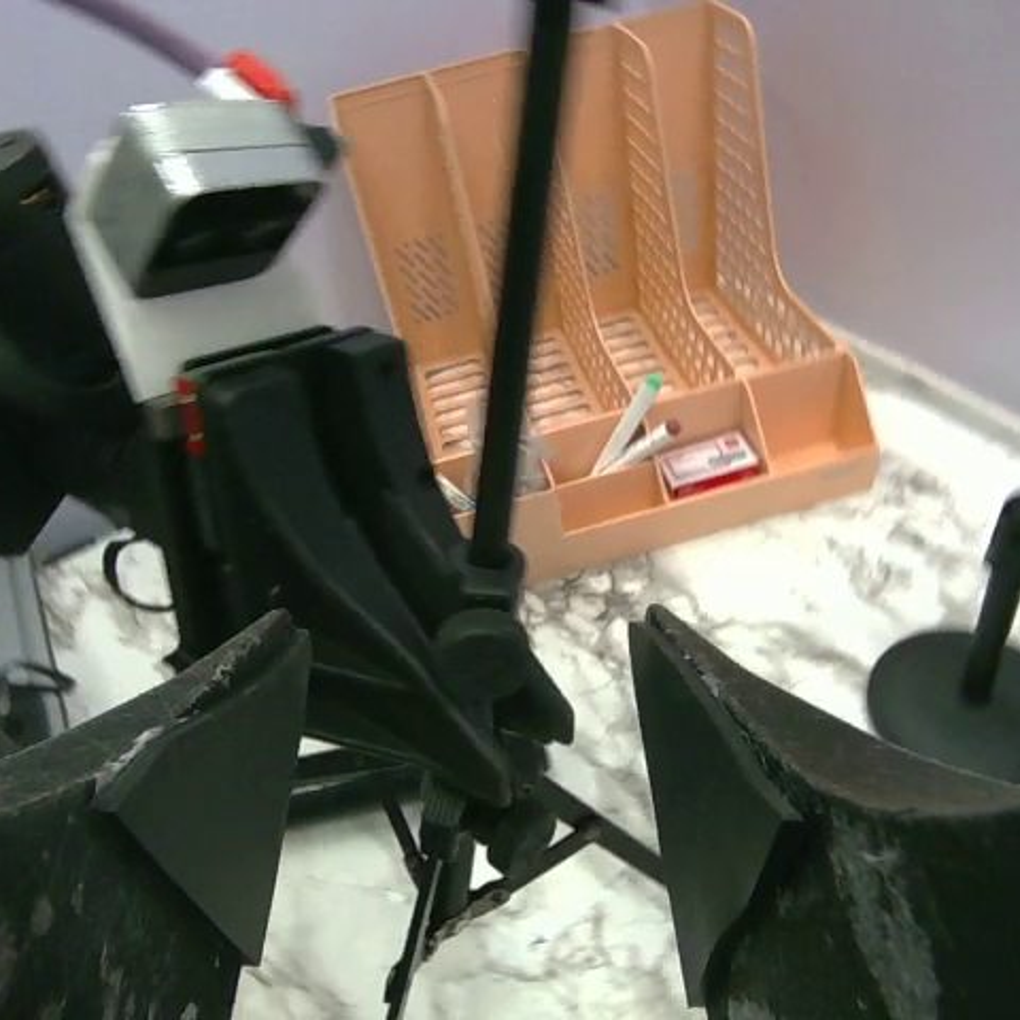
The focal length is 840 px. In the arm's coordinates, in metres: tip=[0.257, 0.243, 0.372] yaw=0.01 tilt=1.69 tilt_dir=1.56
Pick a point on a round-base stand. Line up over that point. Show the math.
Round-base stand: at (1018, 734)
Going straight down, the gripper lands: below the image
Offset right in the image ≈ 0.246 m
Offset up in the image ≈ 0.160 m
Image right, in the arm's axes = (cos(yaw), sin(yaw)) = (cos(0.01), sin(0.01)) = (1.000, 0.010)
Image up, in the arm's axes = (-sin(yaw), cos(yaw)) = (-0.010, 1.000)
Move = offset right × image right + offset up × image up = 0.246 × (1.000, 0.010) + 0.160 × (-0.010, 1.000) = (0.244, 0.162) m
Target = tip + move = (0.257, 0.243) + (0.244, 0.162) = (0.501, 0.405) m
Distance to move = √(0.244² + 0.162²) = 0.293 m
Lined up before the move (within 0.02 m)? 0.293 ≥ 0.02, so no
